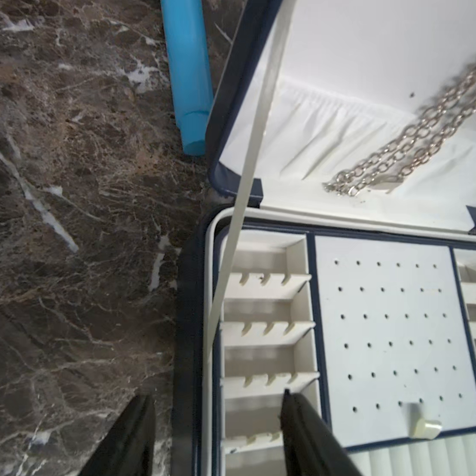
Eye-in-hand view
Question: Relative to the gripper, how far over to the left or right is the lid seen at column 375, row 51, in m? Just the number. Use signs: + is right.
Answer: +0.065

Question: What up/down adjustment of the end effector, in its own frame, centers it on the lid seen at column 375, row 51, in m? Just the number. Positive means up.
Answer: +0.101

Question: how far ahead of the gripper tips is the lid seen at column 375, row 51 along its axis
(Unit: m) Just the number.
Answer: 0.077

